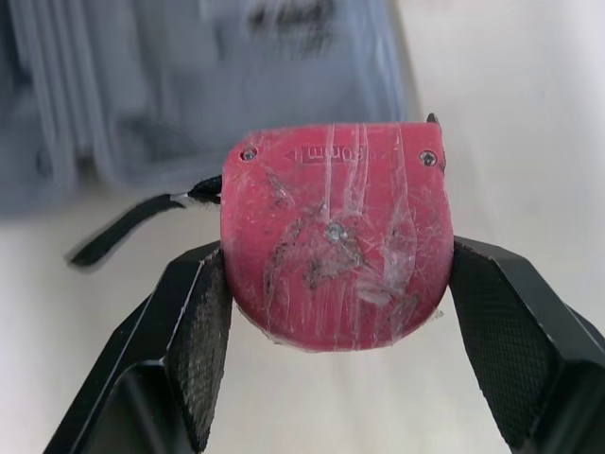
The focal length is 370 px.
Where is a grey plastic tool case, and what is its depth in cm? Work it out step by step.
Pixel: (164, 68)
Edge pixels: (86, 94), (406, 94)
Span in pixels = 406 - 86 = 320 px
Actual span ≈ 12.4 cm
Distance from the camera = focal length · actual span / span in pixels = 370 · 12.4 / 320 = 14.3 cm
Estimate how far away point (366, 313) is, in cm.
8.5
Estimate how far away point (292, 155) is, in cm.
9.2
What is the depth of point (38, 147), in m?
0.134
